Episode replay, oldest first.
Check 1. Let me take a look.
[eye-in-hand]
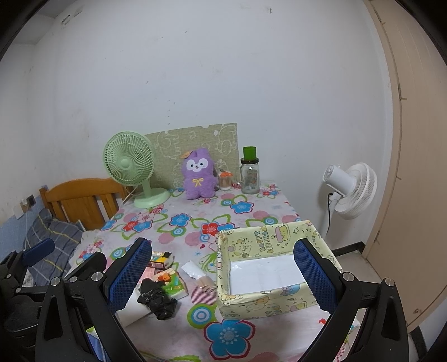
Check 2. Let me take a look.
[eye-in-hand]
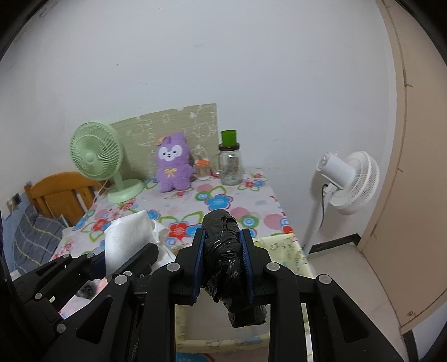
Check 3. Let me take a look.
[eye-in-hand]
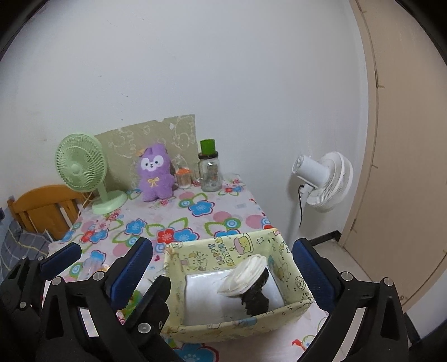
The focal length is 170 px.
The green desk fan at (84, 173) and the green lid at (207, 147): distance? approximately 439 mm
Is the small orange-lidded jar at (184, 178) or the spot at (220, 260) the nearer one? the spot at (220, 260)
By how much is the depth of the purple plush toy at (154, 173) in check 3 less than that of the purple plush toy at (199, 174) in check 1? 97 mm
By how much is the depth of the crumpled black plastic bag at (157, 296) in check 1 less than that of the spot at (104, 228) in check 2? 195 mm
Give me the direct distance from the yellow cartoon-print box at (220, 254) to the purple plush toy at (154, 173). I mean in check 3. approximately 427 mm
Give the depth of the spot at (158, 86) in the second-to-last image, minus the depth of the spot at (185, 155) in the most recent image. -162 mm
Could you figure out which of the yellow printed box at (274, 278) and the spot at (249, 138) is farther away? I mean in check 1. the spot at (249, 138)
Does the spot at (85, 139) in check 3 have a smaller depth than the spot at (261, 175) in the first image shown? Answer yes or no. yes
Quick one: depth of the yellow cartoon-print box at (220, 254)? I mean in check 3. approximately 291 mm
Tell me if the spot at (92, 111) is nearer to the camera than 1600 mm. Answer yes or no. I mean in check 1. yes
